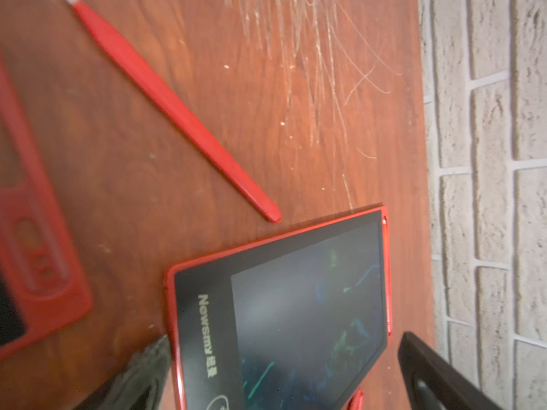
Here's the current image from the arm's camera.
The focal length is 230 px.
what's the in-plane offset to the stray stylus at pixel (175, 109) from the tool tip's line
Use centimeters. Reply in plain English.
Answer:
It needs 4.5cm to the left and 7.9cm up.
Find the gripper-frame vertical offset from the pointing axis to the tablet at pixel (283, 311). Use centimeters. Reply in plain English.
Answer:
It's 2.4cm down.
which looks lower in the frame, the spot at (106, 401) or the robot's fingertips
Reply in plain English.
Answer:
In the frame, the spot at (106, 401) appears lower than the robot's fingertips.
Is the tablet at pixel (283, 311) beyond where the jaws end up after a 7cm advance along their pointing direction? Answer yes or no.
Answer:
No
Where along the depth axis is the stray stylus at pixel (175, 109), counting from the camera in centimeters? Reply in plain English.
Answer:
9.3cm, roughly.
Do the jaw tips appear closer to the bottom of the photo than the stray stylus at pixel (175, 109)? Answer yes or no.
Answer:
Yes.
